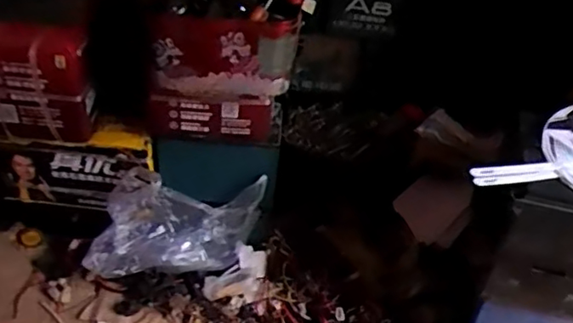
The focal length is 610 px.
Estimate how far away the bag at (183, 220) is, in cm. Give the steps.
Edges: (82, 264), (266, 176)
Physical size ≈ 38.4 cm
Size in the image = √((266 - 82)² + (264 - 176)²) = 204 px
Distance from the camera = focal length × physical size / size in the image = 610 × 38.4 / 204 = 114.8 cm
